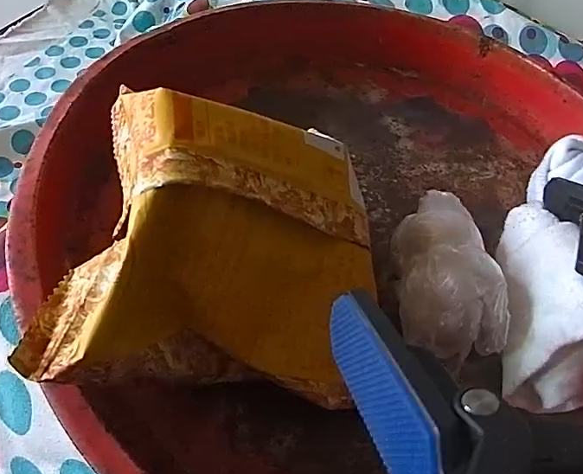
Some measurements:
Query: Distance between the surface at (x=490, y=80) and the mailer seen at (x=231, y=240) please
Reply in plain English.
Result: Just about 25 centimeters.
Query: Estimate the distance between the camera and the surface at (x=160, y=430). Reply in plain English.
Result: It's about 16 centimeters away.
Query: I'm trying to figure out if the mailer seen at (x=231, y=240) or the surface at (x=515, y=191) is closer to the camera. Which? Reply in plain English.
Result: The mailer seen at (x=231, y=240) is closer.
